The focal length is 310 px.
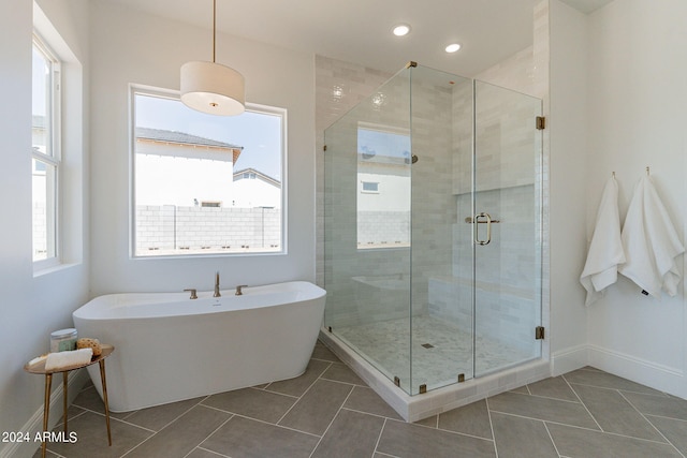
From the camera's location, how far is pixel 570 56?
8.23 feet

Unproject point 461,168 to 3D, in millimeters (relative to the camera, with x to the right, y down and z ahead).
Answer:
(1074, -549, 2795)

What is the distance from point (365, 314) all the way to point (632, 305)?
6.89 ft

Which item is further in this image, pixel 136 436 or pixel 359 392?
pixel 359 392

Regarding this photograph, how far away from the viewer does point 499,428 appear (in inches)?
70.1

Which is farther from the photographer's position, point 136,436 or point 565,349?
point 565,349

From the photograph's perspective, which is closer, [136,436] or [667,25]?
[136,436]

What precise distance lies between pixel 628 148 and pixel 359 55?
2514 mm

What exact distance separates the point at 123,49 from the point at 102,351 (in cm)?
240

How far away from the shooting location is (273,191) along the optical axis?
10.4ft

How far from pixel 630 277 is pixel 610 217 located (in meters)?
0.46

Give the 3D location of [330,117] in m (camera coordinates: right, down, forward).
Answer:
(-0.15, -1.21, 3.31)

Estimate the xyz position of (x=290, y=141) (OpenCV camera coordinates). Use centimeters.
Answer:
(-55, -91, 315)

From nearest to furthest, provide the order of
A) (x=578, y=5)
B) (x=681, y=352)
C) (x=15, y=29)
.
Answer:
(x=15, y=29) < (x=681, y=352) < (x=578, y=5)

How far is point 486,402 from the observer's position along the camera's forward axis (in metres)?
2.05

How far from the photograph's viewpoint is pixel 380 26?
9.00 feet

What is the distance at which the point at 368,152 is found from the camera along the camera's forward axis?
2818 millimetres

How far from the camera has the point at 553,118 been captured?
8.02 ft

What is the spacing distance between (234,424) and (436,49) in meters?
3.66

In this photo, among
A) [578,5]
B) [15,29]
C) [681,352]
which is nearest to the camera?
[15,29]

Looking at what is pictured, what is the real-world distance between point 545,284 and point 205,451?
2604 millimetres

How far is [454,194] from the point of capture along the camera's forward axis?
265cm

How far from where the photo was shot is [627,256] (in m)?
2.29
